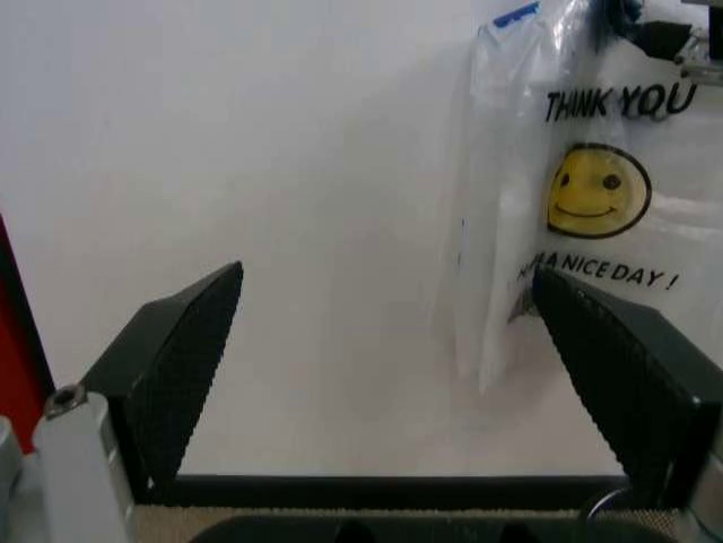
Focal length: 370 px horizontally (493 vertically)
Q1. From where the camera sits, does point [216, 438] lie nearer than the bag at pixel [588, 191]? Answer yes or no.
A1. no

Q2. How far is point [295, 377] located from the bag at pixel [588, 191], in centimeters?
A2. 43.6 cm

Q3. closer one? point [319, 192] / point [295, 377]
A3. point [319, 192]

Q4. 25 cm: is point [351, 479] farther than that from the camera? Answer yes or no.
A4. yes

